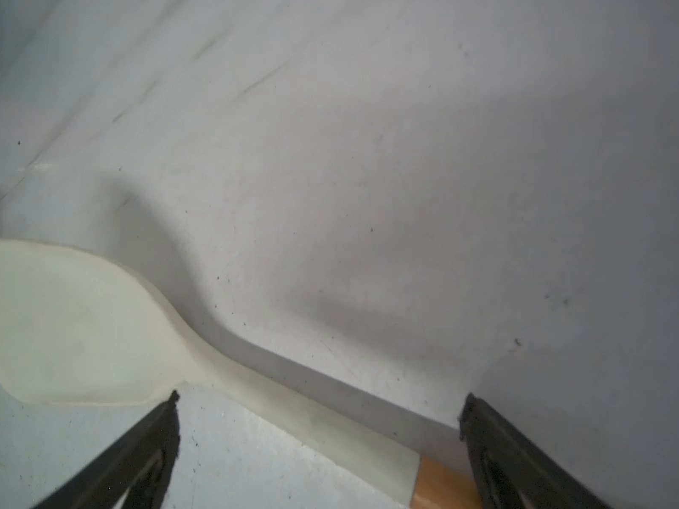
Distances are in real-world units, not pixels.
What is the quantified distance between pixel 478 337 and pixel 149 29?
0.22m

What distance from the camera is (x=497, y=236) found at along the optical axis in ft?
0.33

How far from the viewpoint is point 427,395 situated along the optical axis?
0.11m

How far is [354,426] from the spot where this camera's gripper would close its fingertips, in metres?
0.03

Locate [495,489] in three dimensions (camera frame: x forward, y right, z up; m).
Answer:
(0.084, 0.044, -0.062)

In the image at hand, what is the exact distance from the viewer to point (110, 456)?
0.07 meters

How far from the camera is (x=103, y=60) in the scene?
17.2 cm

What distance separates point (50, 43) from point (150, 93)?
125 millimetres

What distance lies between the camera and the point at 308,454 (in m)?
0.13

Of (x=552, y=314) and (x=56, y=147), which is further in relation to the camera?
(x=56, y=147)

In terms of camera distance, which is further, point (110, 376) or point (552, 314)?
point (110, 376)

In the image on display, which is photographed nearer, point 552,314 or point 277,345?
point 552,314

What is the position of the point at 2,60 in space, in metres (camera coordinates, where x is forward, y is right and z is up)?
(0.221, -0.288, 0.155)

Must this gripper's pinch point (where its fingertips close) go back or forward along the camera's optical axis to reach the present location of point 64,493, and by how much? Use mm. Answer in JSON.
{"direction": "back", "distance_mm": 39}

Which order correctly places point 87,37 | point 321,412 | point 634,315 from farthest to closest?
1. point 87,37
2. point 321,412
3. point 634,315

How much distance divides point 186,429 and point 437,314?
0.476 feet

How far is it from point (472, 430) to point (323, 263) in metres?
0.07

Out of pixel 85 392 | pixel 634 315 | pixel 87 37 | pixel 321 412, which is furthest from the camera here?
pixel 87 37

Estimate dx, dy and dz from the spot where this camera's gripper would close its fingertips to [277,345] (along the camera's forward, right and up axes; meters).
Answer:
(0.036, -0.023, 0.011)

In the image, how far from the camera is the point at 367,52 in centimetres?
11.5

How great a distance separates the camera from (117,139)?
16.7 cm

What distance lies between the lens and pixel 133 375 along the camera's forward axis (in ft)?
0.46

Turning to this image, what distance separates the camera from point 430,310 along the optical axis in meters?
0.11

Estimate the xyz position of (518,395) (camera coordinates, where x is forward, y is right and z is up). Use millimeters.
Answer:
(101, 60, -44)

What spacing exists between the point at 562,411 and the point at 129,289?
0.18 m

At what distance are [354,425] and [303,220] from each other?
0.273ft

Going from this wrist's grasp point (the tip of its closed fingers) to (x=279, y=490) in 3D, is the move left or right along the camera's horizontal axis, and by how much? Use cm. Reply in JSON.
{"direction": "left", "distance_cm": 2.2}
